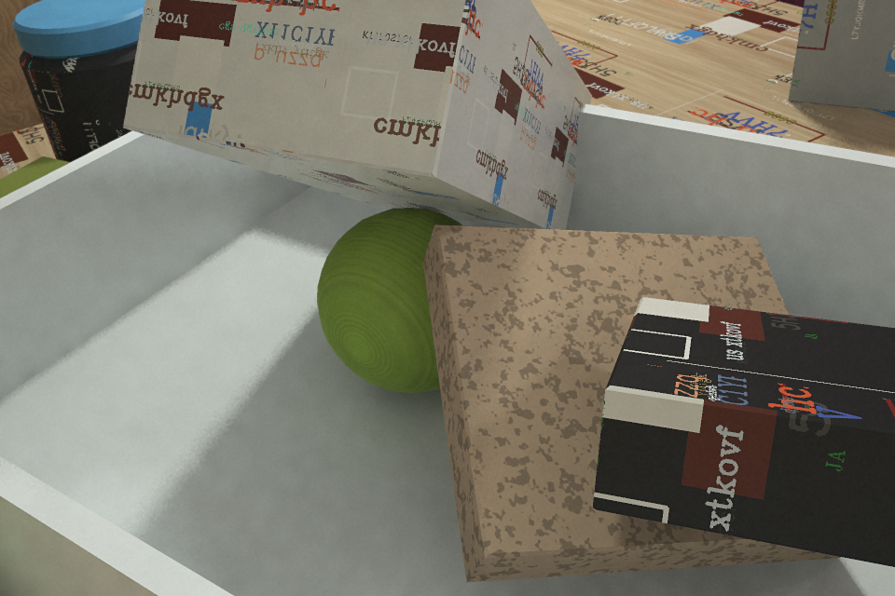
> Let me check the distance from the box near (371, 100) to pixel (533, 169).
~9.8 cm
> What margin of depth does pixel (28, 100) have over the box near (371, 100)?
~51.1 cm
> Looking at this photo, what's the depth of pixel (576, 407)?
~24.3 cm
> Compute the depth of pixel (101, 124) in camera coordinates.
~43.9 cm
